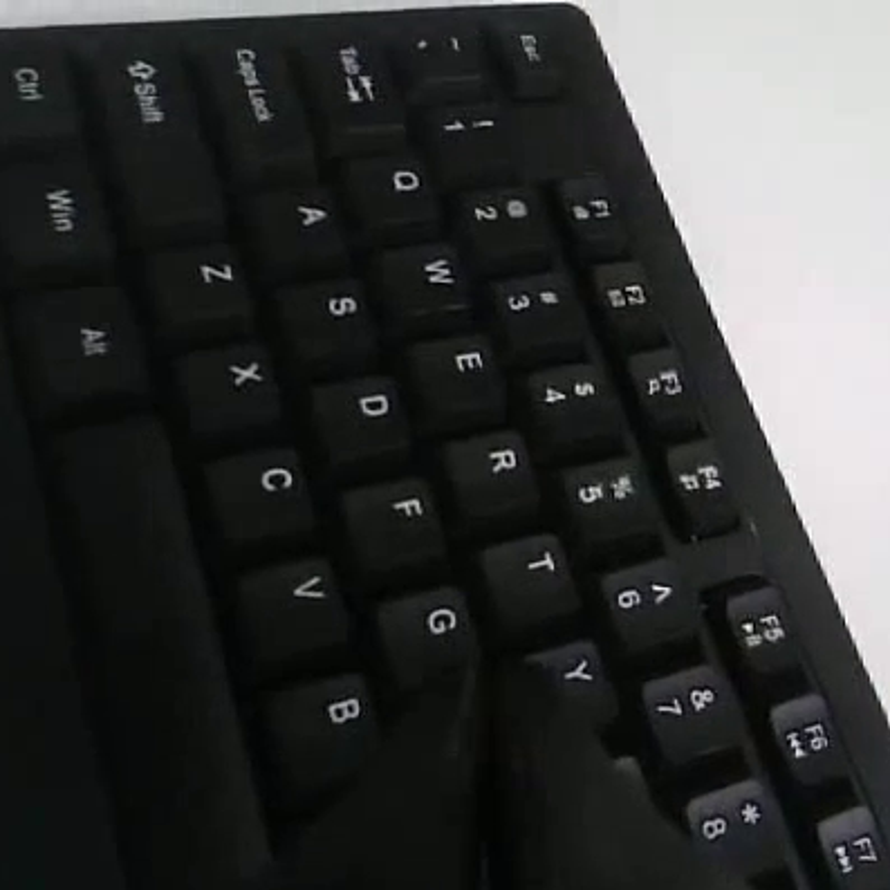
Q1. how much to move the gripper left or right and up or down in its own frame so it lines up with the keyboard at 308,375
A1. 28 millimetres left / 28 millimetres up

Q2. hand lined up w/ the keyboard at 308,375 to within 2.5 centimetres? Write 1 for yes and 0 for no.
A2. 0

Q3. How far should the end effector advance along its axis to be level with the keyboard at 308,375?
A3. About 77 millimetres

